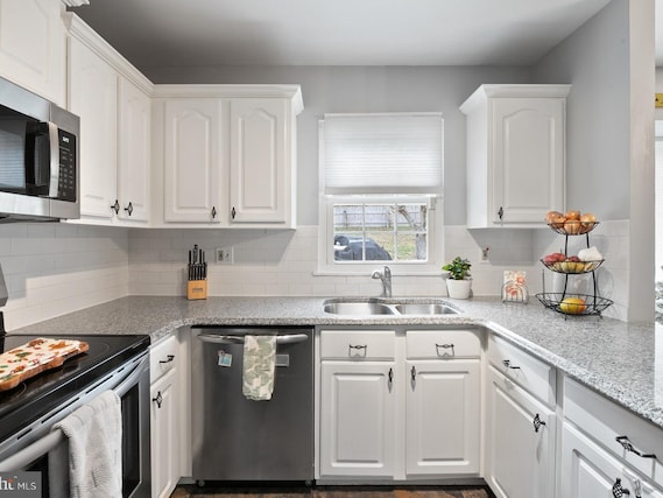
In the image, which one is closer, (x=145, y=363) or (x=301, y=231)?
(x=145, y=363)

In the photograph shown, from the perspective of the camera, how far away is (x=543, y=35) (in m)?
2.48

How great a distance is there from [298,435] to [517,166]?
2005 millimetres

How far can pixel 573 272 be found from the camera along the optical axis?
6.82 ft

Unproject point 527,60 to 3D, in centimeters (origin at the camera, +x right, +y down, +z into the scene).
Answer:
(135, -130, 282)

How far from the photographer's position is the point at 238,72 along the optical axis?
9.51ft

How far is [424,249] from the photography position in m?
2.96

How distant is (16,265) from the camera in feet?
6.01

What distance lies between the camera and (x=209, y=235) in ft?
9.39

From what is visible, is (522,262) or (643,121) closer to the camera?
(643,121)

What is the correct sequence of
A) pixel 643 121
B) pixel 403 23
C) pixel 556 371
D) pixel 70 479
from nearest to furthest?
1. pixel 70 479
2. pixel 556 371
3. pixel 643 121
4. pixel 403 23

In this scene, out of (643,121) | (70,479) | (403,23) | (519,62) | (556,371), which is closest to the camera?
(70,479)

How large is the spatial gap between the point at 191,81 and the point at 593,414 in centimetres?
298

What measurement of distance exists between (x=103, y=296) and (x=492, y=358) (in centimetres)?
229

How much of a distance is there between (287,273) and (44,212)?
5.44ft

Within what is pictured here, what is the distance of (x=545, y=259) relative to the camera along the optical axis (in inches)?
86.5

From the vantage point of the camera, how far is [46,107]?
1415 millimetres

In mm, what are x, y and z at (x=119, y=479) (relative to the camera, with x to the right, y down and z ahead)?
(-664, 722, 1288)

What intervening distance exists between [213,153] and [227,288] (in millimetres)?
934

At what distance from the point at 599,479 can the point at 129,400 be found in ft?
5.29

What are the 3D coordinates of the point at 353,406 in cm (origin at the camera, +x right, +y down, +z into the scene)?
(12, 83, 217)

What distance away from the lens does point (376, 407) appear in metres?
2.17

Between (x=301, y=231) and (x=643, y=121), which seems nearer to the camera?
(x=643, y=121)
